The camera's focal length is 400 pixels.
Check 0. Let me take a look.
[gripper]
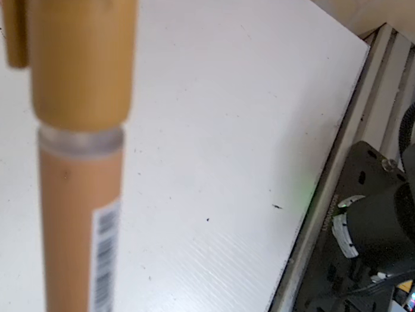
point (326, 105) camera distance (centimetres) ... 50.1
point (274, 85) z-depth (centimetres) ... 47.3
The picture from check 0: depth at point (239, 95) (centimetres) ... 44.2
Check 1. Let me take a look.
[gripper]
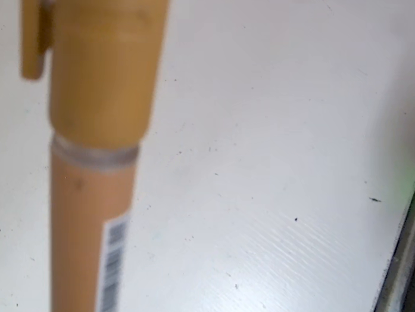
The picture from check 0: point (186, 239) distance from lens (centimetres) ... 35.1
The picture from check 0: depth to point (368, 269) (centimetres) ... 41.0
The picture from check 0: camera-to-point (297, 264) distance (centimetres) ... 39.7
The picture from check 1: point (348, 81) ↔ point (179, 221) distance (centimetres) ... 21.8
